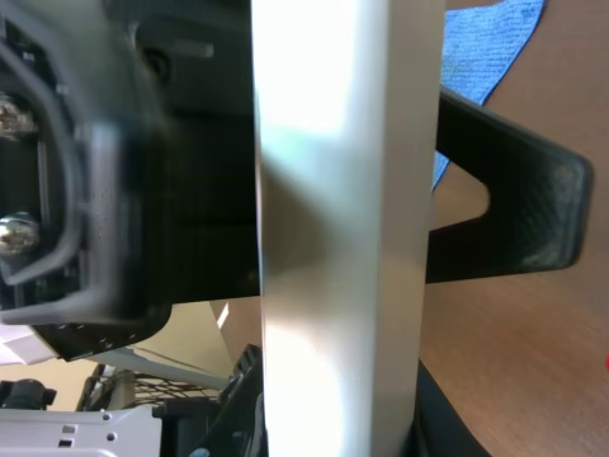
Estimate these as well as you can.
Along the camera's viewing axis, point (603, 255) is 28 cm out.
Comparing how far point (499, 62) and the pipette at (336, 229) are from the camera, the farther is point (499, 62).
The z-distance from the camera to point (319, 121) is 5 cm.
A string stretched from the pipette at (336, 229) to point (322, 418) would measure 3 cm.
